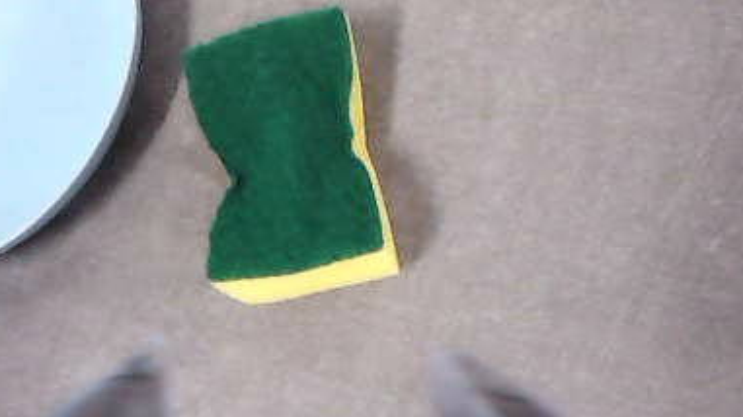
- distance, fingertips to the sponge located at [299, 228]: 0.177 m
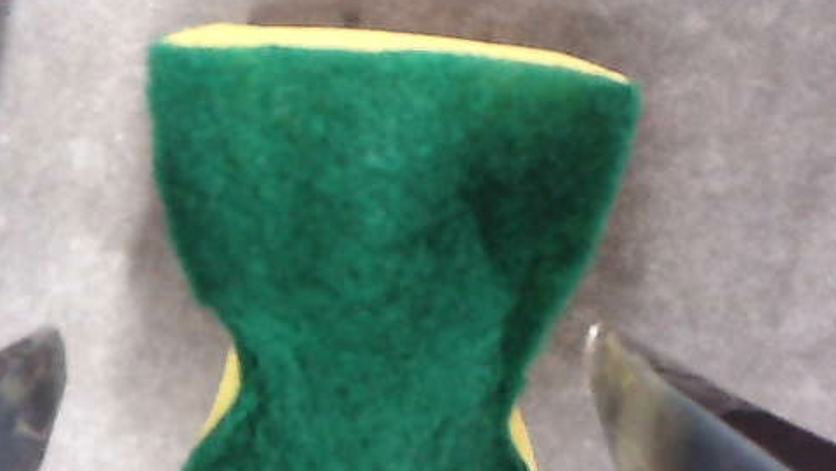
- distance, fingertips to the sponge located at [388, 199]: 0.039 m
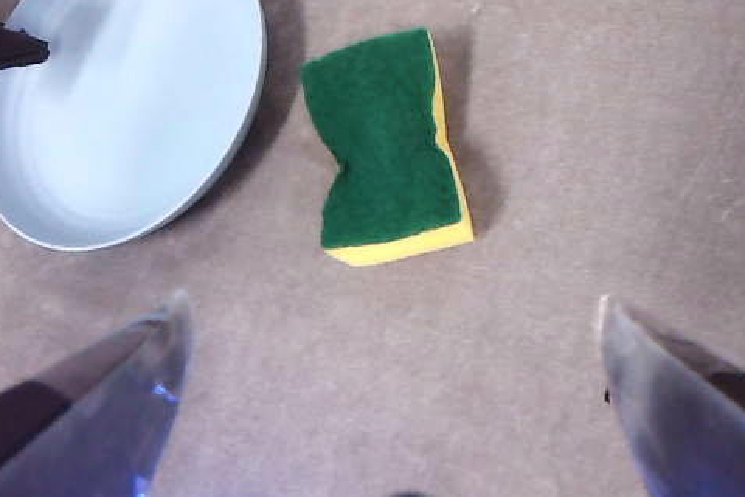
- distance, fingertips to the sponge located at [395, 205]: 0.176 m
